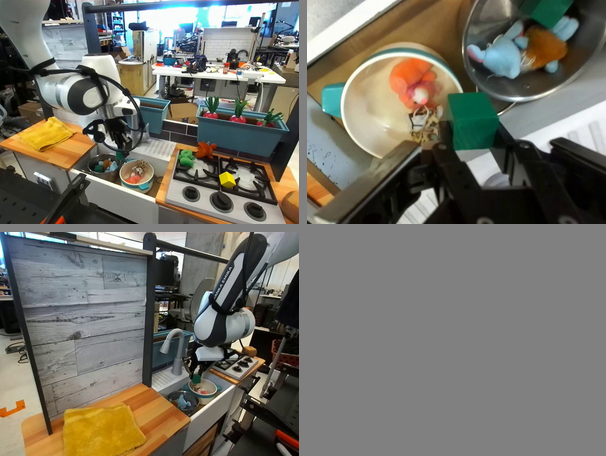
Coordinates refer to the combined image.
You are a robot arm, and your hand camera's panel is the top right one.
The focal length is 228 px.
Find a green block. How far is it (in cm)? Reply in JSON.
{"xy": [473, 121], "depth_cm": 14.5}
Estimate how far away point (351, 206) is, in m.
0.083
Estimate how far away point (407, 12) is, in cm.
24.0
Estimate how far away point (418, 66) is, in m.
0.235
